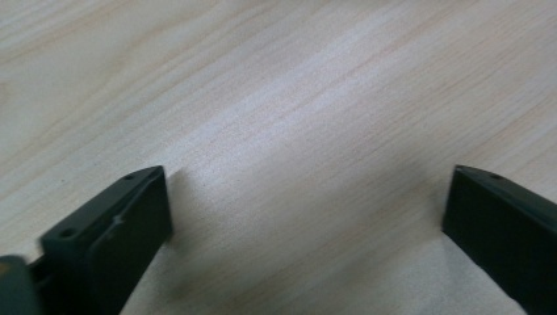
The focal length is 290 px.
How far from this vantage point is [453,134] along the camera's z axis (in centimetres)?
10.2

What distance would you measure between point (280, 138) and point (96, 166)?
6.4 cm

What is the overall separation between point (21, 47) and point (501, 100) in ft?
0.58

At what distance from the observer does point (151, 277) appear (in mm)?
94

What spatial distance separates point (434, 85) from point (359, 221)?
0.06 metres

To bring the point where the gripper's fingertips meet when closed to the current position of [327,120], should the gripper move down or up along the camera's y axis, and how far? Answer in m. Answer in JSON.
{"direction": "up", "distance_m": 0.021}

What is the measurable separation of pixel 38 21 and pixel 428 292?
0.17 m

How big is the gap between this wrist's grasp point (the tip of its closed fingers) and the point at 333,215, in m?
0.02

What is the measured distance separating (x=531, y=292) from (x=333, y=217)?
5.2 cm

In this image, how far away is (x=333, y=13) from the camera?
0.11 metres

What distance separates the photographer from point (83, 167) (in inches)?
3.84

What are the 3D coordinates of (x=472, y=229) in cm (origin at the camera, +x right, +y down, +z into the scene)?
(5.2, 1.9, 7.6)

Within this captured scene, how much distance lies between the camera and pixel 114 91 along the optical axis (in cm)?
10.1

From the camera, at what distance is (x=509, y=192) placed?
0.221 ft

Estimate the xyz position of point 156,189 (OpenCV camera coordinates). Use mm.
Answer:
(-33, 9, 77)

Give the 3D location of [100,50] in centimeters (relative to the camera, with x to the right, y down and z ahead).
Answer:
(-6.5, -3.9, 10.3)

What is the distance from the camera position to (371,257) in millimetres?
97

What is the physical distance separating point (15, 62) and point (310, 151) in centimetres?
11.1

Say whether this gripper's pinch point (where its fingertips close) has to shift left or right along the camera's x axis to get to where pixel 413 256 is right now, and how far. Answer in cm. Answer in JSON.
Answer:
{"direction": "right", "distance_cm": 3.6}

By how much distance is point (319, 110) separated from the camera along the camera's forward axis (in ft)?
0.34

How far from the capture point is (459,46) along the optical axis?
4.19 inches

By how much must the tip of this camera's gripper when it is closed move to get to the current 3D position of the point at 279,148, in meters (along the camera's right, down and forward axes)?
(-0.009, -0.011, -0.013)
